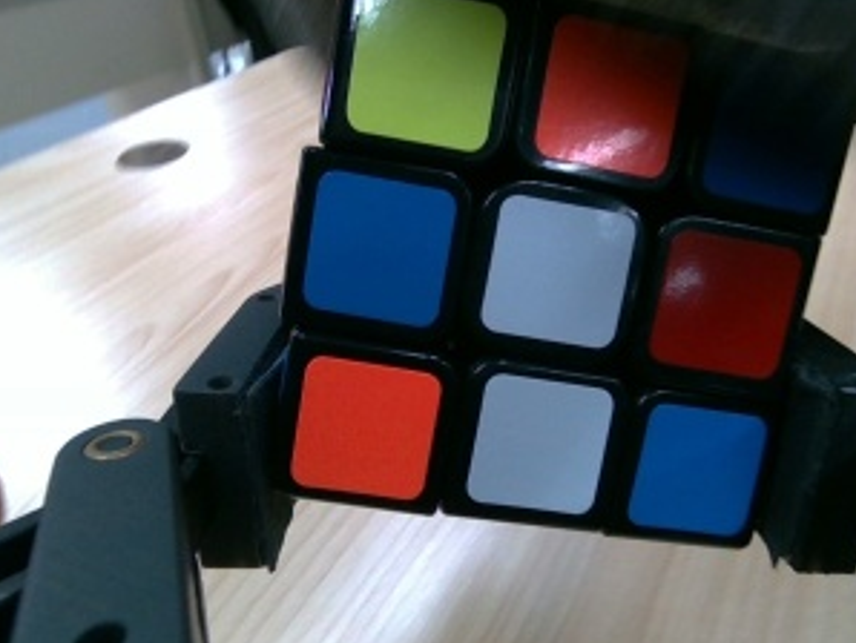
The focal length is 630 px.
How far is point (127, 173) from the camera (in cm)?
41.6
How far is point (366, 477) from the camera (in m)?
0.079
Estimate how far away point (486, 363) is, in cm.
7.7
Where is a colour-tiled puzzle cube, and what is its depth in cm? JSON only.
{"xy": [567, 185], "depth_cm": 7.5}
